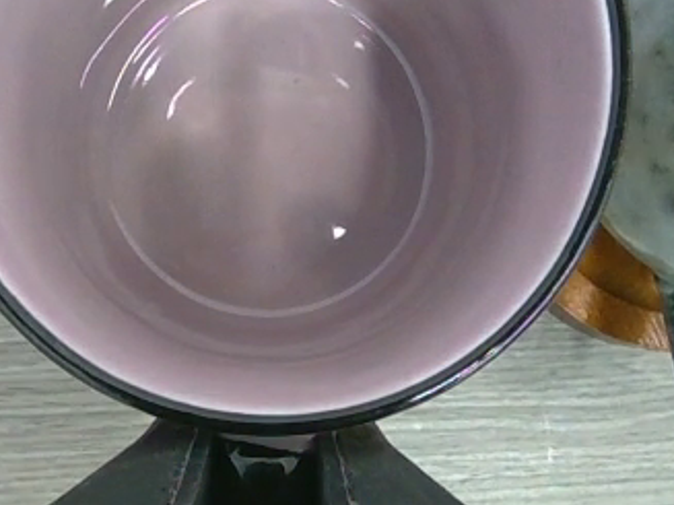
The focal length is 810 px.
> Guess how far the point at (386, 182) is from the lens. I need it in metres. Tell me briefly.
The camera is separated from the point at (386, 182) by 0.150 metres.
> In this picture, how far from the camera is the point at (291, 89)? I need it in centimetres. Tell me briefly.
The range from the camera to the point at (291, 89) is 15.0 centimetres.
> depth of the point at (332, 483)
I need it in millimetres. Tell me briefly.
In camera coordinates, the point at (332, 483) has a depth of 93 millimetres.
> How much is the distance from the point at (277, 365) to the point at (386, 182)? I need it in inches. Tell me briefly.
The distance from the point at (277, 365) to the point at (386, 182) is 1.7 inches.
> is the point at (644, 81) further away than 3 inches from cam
yes
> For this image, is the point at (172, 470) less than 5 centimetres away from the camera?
no
